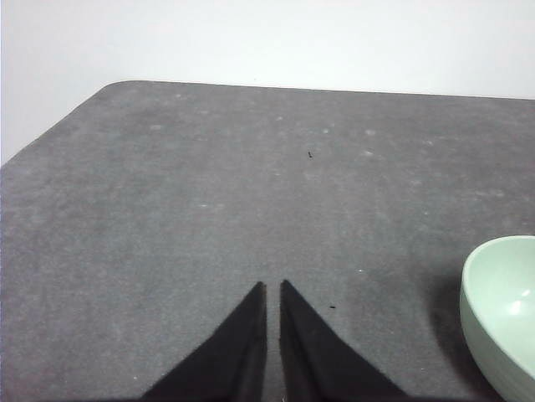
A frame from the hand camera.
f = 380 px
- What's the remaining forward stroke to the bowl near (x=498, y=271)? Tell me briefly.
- It's 4.6 inches.
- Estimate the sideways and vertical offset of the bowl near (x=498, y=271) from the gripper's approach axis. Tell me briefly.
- Move 5.9 inches right and 2.4 inches down.
